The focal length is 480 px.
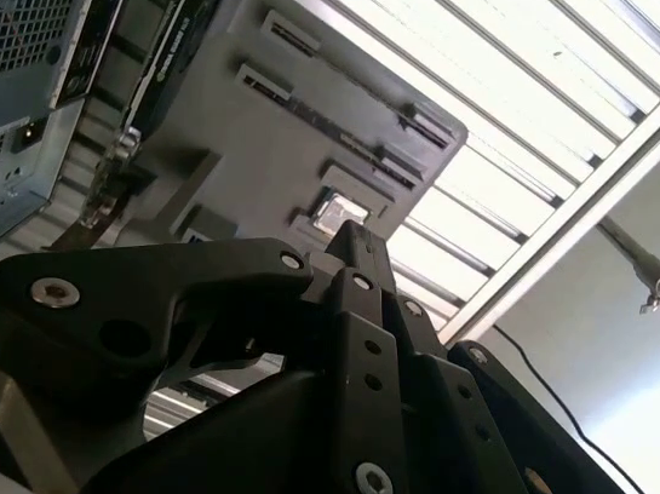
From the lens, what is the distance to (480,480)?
0.223 ft

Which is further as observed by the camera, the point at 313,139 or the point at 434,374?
the point at 313,139

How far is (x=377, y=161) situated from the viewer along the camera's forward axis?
349 millimetres

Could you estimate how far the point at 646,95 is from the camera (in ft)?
1.09

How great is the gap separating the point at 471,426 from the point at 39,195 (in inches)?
15.38

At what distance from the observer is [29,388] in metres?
0.07

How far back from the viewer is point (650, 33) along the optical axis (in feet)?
1.03

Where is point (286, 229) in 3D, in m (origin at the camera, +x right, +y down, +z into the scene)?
(-0.035, -0.014, 0.385)

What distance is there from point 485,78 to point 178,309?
12.10 inches

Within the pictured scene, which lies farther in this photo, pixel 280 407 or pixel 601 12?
pixel 601 12

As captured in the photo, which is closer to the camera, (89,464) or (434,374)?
(89,464)

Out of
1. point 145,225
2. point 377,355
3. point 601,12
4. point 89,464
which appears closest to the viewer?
point 89,464

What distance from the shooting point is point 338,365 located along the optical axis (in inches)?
3.23

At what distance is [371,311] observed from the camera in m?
0.11

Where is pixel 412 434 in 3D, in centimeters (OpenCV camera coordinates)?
(1.5, 3.3, 8.3)

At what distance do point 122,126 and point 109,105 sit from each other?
0.09 m

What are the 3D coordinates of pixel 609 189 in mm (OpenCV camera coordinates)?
(218, -45, 367)

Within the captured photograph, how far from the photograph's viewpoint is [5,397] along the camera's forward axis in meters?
0.07

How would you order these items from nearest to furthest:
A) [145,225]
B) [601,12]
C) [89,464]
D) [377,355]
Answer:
[89,464] → [377,355] → [145,225] → [601,12]

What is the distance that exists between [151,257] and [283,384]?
0.04 metres

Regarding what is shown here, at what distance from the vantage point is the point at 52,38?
25.4cm

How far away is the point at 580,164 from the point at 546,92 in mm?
64

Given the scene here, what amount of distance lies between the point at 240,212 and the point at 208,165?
0.05m
